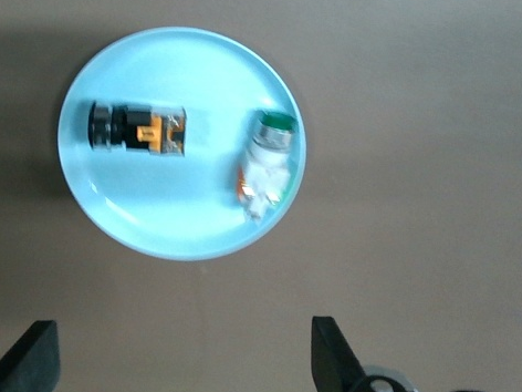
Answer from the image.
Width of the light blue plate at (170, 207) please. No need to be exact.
185 millimeters

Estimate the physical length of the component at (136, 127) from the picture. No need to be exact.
65 millimeters

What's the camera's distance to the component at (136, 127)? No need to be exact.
297 millimeters

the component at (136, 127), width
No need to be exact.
30 millimeters

